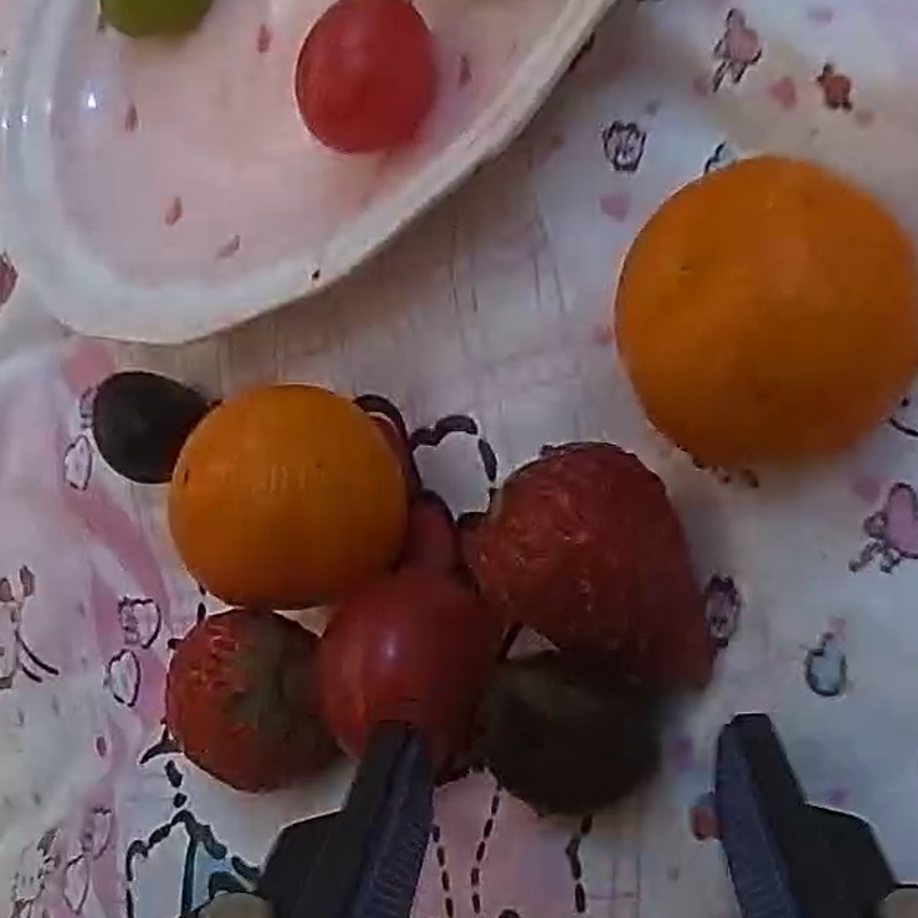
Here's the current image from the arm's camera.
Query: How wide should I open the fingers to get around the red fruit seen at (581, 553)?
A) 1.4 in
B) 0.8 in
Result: A
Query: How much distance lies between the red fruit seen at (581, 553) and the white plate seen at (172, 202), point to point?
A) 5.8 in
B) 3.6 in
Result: A
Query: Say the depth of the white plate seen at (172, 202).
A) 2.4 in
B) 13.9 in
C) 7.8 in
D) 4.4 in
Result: C
